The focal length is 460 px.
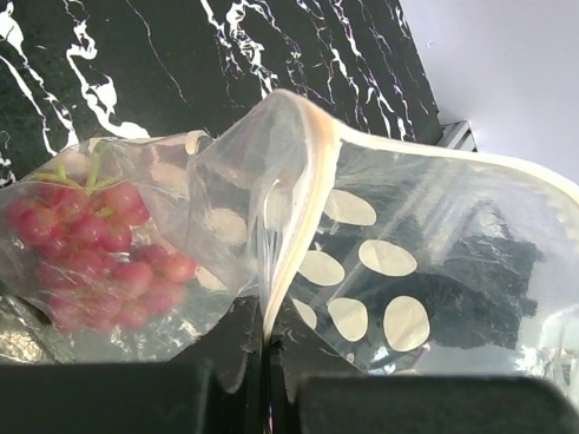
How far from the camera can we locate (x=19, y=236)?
0.230 m

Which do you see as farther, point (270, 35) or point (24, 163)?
point (270, 35)

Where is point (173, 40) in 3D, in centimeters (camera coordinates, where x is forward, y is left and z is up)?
(32.9, 8.3, 12.6)

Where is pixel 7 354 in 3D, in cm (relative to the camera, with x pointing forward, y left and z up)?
(24.0, 15.3, -7.5)

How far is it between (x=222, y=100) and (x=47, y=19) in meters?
0.129

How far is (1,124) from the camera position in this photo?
248 mm

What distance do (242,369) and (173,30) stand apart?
12.18 inches

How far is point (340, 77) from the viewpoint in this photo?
0.461 m

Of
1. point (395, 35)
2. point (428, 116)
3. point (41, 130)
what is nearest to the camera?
point (41, 130)

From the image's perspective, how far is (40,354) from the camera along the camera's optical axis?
252mm

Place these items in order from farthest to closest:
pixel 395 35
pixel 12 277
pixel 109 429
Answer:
1. pixel 395 35
2. pixel 12 277
3. pixel 109 429

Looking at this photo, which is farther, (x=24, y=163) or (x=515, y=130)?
(x=515, y=130)

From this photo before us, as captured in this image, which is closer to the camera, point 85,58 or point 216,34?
point 85,58

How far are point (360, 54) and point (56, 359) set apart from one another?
40.0 cm

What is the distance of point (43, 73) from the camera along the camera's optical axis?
0.869 feet

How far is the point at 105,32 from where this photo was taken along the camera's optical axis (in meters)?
0.294

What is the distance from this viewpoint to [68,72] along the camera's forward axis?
0.275m

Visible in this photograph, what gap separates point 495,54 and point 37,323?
1.904 ft

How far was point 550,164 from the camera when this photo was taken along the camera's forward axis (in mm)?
631

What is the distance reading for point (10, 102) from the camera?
9.90 inches

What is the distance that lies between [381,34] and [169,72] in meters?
0.287

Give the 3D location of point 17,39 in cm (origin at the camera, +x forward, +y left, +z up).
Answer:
(25.7, 15.4, 10.1)

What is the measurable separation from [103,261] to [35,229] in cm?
3.7
